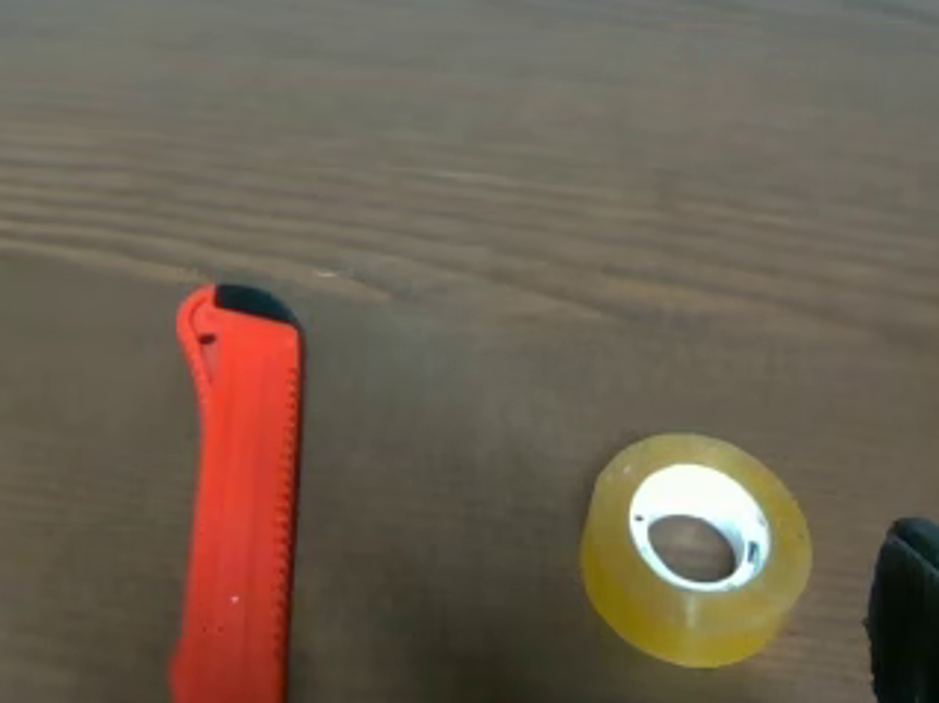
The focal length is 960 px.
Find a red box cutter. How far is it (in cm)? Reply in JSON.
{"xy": [239, 330], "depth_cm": 28.2}
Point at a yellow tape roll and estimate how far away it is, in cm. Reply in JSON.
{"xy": [690, 622], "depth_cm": 22.2}
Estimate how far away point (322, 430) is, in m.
0.278
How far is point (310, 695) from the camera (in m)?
0.222
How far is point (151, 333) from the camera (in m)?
0.303
